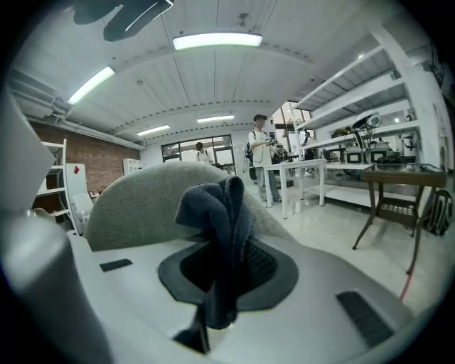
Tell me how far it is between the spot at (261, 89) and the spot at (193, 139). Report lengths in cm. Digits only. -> 349.4
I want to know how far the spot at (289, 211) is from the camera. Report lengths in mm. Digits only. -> 1577
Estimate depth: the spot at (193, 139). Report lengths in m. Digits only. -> 4.671
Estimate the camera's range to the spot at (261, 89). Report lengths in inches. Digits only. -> 96.2
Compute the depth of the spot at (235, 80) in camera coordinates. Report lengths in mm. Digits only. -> 2041
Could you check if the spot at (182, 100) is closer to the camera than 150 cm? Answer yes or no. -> no
